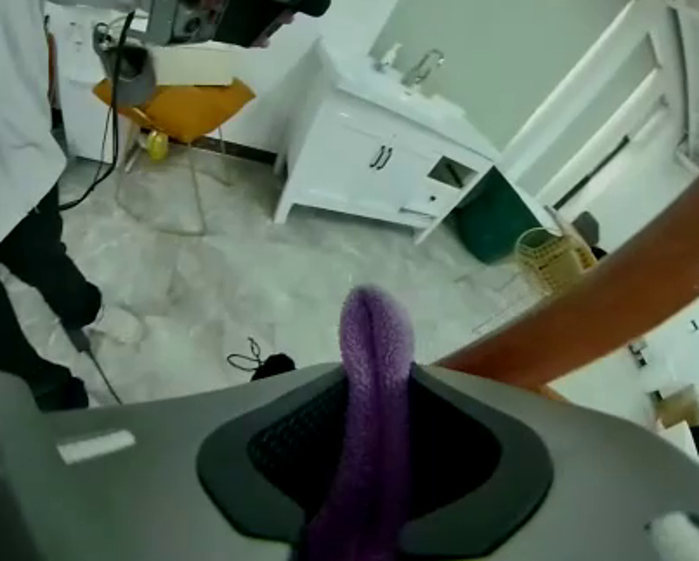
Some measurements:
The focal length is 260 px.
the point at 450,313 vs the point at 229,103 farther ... The point at 450,313.
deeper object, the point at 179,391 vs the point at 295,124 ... The point at 295,124.
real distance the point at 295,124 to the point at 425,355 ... 1329 mm.
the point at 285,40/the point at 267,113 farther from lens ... The point at 267,113.
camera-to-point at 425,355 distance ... 1266 mm.
